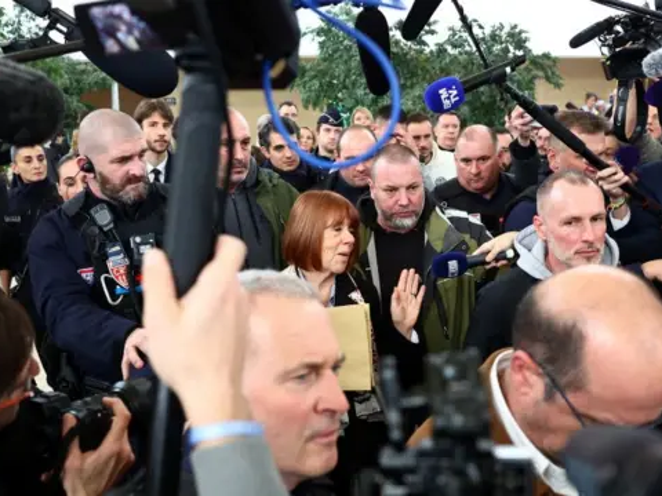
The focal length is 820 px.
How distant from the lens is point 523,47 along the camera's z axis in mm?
8446

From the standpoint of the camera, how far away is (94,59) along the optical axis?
3.40 ft

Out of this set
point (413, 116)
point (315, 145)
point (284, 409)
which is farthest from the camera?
point (315, 145)

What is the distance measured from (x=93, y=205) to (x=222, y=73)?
2.08m

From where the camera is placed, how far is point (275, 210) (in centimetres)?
356

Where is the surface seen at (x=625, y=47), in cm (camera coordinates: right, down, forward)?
(121, -82, 336)

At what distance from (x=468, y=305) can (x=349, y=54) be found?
20.9 ft

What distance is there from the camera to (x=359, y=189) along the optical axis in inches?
161

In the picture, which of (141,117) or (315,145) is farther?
(315,145)

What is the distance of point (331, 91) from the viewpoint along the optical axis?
29.6ft

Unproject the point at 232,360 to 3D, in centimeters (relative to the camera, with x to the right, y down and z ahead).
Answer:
(-9, 10, 72)

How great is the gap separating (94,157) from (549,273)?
156 centimetres

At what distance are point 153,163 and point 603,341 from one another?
10.5 feet

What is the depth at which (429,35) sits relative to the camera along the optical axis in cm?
863

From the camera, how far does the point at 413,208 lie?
303 cm

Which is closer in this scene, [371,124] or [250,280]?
[250,280]

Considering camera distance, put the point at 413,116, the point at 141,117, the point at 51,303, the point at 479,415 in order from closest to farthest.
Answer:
the point at 479,415 < the point at 51,303 < the point at 141,117 < the point at 413,116

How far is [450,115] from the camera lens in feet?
21.0

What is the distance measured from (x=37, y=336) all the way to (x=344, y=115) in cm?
537

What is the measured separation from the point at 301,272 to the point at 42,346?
3.61 feet

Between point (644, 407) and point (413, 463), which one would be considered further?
point (644, 407)

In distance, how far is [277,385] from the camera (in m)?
1.25

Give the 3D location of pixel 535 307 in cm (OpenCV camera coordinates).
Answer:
(36, 11, 145)
